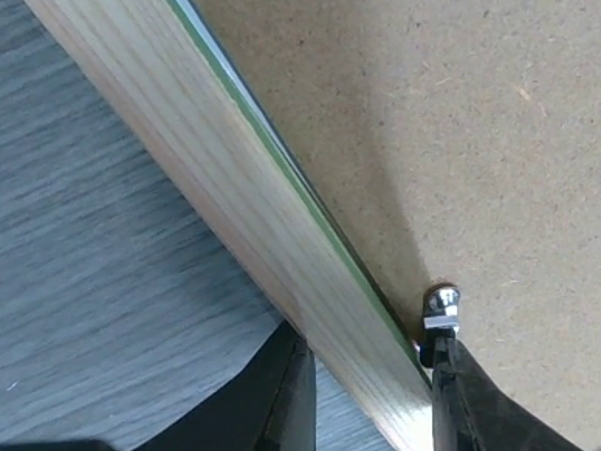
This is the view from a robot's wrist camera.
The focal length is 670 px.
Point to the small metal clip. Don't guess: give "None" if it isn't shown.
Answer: x=442, y=301
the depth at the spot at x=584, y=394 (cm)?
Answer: Around 16.6 centimeters.
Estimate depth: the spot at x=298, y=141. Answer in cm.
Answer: Around 11.7 centimeters.
